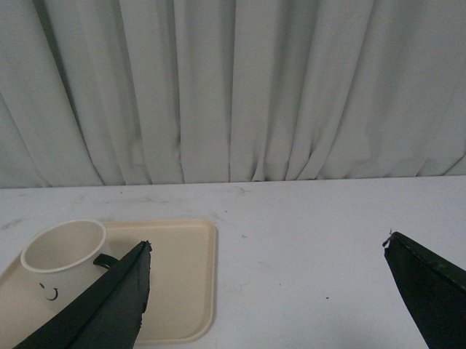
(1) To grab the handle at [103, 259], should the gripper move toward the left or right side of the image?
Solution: left
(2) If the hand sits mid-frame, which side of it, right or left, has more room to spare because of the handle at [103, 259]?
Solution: right
